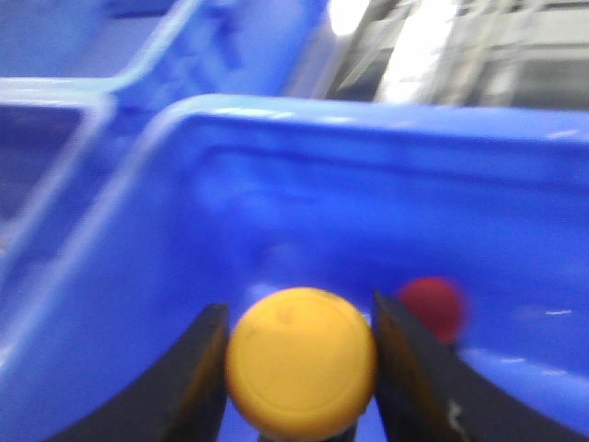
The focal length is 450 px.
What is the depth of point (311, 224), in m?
0.300
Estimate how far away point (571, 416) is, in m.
0.242
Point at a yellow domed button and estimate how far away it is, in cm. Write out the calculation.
Location: (301, 373)
Endpoints: (226, 364), (375, 364)
Apparent size = 375 − 226 = 149 px
Real size ≈ 3.2 cm
Depth = focal length × real size / apparent size = 450 × 3.2 / 149 = 9.7 cm
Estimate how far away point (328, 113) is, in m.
0.211
